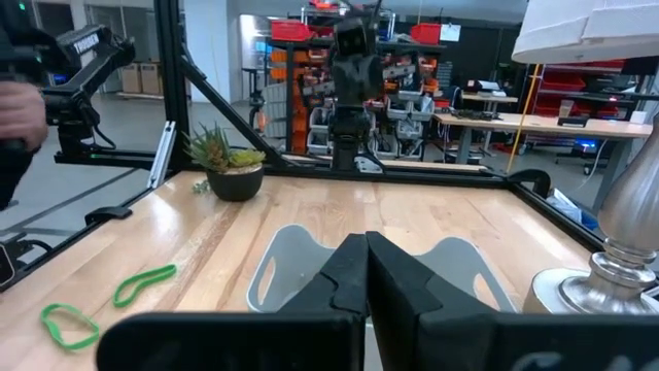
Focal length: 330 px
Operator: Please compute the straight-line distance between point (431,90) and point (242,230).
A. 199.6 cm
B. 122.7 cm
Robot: A.
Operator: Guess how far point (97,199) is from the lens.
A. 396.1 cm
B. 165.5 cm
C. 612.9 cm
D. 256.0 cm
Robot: D.
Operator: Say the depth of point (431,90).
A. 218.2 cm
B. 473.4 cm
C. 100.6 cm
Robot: A.
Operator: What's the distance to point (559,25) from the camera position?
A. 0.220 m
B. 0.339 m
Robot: A.
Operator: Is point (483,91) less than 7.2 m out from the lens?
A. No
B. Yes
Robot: B.
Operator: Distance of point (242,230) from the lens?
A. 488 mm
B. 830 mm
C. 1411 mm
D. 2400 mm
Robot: A.
